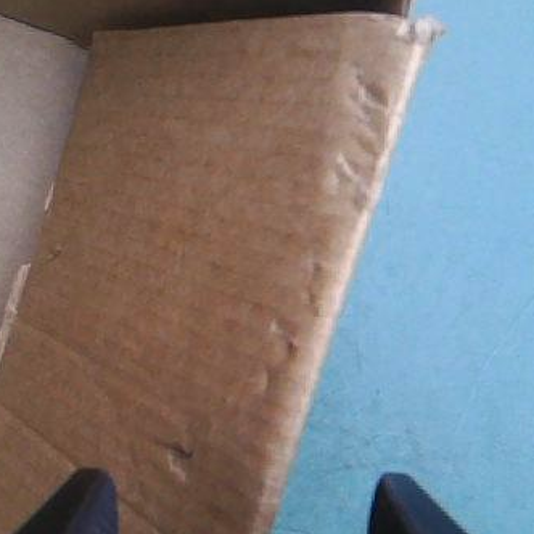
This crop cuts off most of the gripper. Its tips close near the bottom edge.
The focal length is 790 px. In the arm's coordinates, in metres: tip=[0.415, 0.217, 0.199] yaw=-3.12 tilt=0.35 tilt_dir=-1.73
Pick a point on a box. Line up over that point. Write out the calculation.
Box: pixel (156, 332)
Where the gripper would land: (238, 513)
Offset right in the picture ≈ -0.014 m
Offset up in the picture ≈ 0.029 m
Picture right, in the arm's axes = (cos(yaw), sin(yaw)) = (cos(-3.12), sin(-3.12)) = (-1.000, -0.022)
Picture up, in the arm's axes = (-sin(yaw), cos(yaw)) = (0.022, -1.000)
Move = offset right × picture right + offset up × picture up = -0.014 × (-1.000, -0.022) + 0.029 × (0.022, -1.000) = (0.015, -0.029) m
New position = tip + move = (0.415, 0.217) + (0.015, -0.029) = (0.430, 0.188) m
Length of the move = √(0.015² + (-0.029)²) = 0.033 m
Lined up before moving (within 0.02 m)? 0.033 ≥ 0.02, so no
